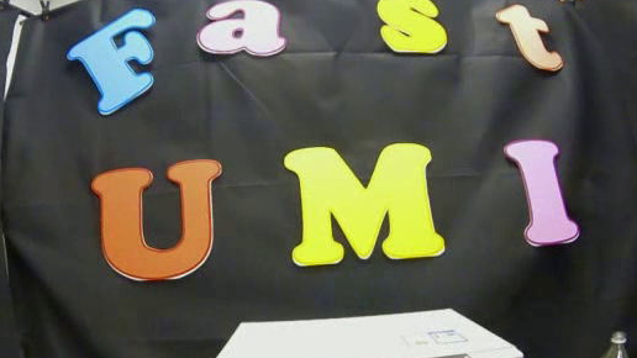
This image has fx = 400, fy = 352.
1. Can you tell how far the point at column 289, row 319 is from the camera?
roughly 80.1 centimetres
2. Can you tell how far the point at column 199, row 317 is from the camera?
roughly 77.0 centimetres
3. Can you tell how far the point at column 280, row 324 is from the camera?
roughly 62.6 centimetres
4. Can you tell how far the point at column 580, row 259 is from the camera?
roughly 84.6 centimetres
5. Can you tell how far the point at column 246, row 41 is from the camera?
roughly 98.6 centimetres
